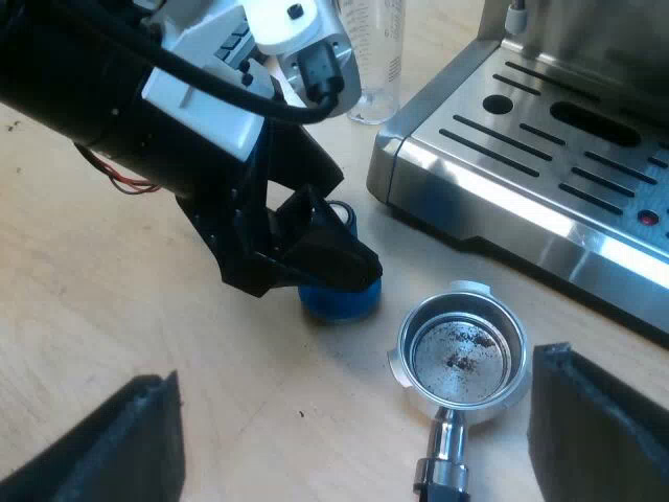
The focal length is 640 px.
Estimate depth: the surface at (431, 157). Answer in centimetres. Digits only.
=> 38.0
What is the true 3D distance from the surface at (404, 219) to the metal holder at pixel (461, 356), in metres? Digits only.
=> 0.136
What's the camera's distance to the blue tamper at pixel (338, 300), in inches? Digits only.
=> 14.2
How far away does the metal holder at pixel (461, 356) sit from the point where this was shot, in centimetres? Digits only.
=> 31.3
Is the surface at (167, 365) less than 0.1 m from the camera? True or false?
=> false
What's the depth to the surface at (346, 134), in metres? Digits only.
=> 0.477
